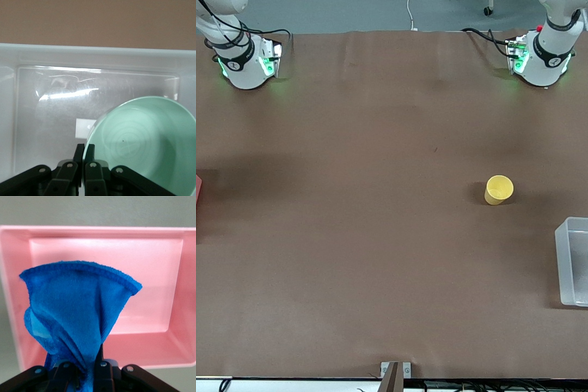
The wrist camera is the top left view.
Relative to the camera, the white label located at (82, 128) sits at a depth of 29.3 centimetres.
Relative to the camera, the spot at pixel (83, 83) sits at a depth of 29.1 centimetres.
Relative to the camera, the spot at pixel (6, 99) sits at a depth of 27.7 centimetres.
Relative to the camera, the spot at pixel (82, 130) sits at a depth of 29.3 centimetres.
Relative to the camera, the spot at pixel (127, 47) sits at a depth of 28.6 centimetres.
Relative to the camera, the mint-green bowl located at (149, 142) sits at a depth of 18.7 centimetres.
